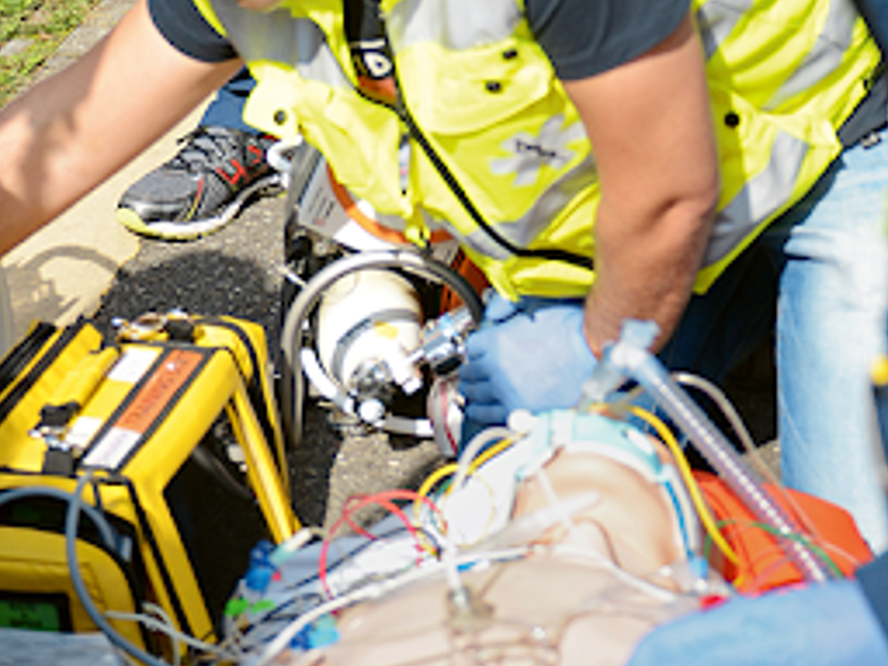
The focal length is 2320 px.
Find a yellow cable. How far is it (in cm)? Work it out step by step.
Position in the image: (692, 487)
Opposite edges: (639, 407), (737, 567)
Span in the image = sqrt((737 - 639)**2 + (567 - 407)**2) = 188 px
Actual span ~ 15.4 cm
Distance from the camera = focal length * actual span / span in the image = 2320 * 15.4 / 188 = 190.0 cm
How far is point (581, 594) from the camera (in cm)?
175.0
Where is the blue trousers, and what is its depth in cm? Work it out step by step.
Position in the image: (816, 327)
Opposite edges: (813, 494), (851, 147)
Span in the image = sqrt((851 - 813)**2 + (494 - 147)**2) = 349 px
Actual span ~ 34.0 cm
Distance from the camera = focal length * actual span / span in the image = 2320 * 34.0 / 349 = 226.0 cm
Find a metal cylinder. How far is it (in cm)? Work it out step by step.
Position in the image: (369, 338)
Opposite edges: (369, 272), (372, 424)
Span in the image = sqrt((372 - 369)**2 + (424 - 272)**2) = 152 px
Actual span ~ 15.6 cm
Distance from the camera = focal length * actual span / span in the image = 2320 * 15.6 / 152 = 238.1 cm
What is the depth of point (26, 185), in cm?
221.3
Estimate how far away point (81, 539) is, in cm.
198.4
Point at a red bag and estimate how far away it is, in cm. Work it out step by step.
Position in the image: (768, 549)
Opposite edges: (719, 528), (872, 549)
Span in the image = sqrt((872 - 719)**2 + (549 - 528)**2) = 154 px
Actual span ~ 13.0 cm
Distance from the camera = focal length * actual span / span in the image = 2320 * 13.0 / 154 = 195.8 cm
